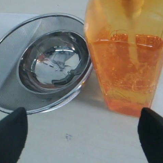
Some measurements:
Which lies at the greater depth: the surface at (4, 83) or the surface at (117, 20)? surface at (4, 83)
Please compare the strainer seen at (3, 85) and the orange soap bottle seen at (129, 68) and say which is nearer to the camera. orange soap bottle
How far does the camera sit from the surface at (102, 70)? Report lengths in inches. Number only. 7.1
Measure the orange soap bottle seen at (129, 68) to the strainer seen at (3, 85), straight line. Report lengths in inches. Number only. 11.3
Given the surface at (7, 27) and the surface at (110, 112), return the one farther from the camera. surface at (7, 27)
